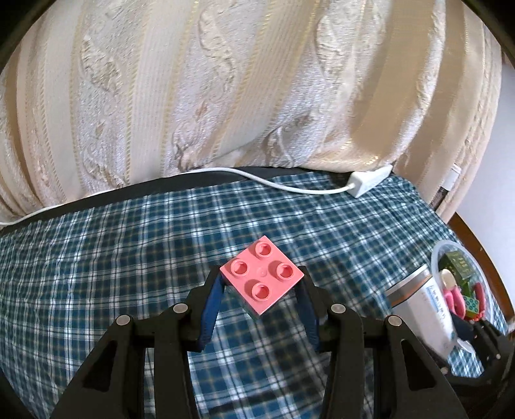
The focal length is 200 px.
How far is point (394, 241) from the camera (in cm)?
27.2
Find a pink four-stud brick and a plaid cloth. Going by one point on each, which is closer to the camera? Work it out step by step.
Pink four-stud brick: at (261, 272), depth ≈ 9.8 cm
Plaid cloth: at (274, 377), depth ≈ 13.7 cm
Compare the depths: 9.8 < 13.7
Answer: pink four-stud brick
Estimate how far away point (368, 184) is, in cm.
34.7
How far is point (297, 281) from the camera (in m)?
0.101
